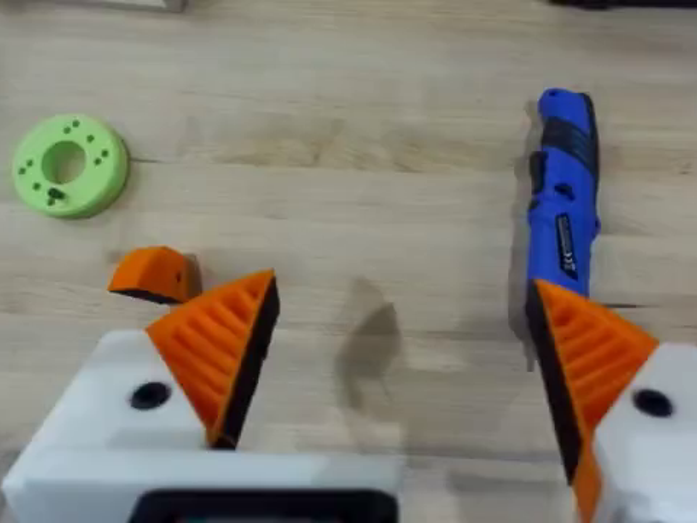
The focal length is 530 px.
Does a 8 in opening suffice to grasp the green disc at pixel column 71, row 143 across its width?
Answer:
yes
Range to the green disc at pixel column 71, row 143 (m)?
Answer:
0.443 m
